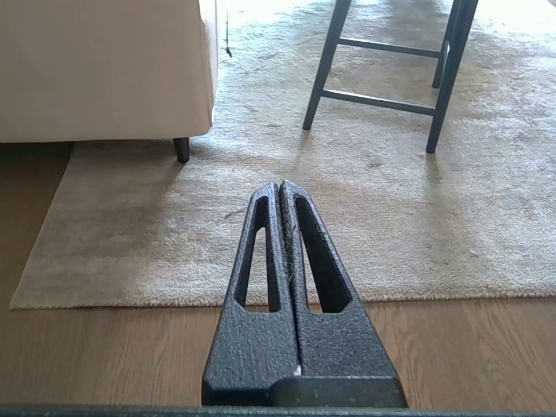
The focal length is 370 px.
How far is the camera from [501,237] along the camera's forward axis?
0.95m

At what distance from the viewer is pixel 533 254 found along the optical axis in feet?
3.03

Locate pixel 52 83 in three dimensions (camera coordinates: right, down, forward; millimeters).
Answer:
(-492, -272, 775)

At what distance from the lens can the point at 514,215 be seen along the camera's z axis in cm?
99.5

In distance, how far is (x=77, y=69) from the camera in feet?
2.48

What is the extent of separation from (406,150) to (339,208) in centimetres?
31.8

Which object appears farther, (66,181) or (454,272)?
(66,181)

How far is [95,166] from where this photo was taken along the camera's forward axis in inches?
40.54

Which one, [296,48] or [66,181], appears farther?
[296,48]

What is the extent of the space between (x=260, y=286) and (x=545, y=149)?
0.97 m

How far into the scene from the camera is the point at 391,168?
1.08 meters

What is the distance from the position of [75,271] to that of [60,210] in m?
0.20

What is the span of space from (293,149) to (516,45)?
3.686ft

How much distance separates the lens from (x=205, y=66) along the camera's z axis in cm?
80.1

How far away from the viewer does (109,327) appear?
74.9 cm

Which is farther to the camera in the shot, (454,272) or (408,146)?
(408,146)

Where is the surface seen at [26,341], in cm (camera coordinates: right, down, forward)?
(-51.5, 27.3, 71.8)

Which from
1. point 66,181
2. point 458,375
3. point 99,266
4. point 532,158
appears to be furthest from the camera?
point 532,158

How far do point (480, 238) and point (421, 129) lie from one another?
1.359 ft

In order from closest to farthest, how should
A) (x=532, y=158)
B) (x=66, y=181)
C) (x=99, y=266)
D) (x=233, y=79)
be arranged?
1. (x=99, y=266)
2. (x=66, y=181)
3. (x=532, y=158)
4. (x=233, y=79)

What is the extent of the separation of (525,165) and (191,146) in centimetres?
96.2

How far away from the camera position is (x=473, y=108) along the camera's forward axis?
4.203 feet

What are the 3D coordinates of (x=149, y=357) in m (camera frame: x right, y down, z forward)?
(-0.257, 0.294, 0.716)
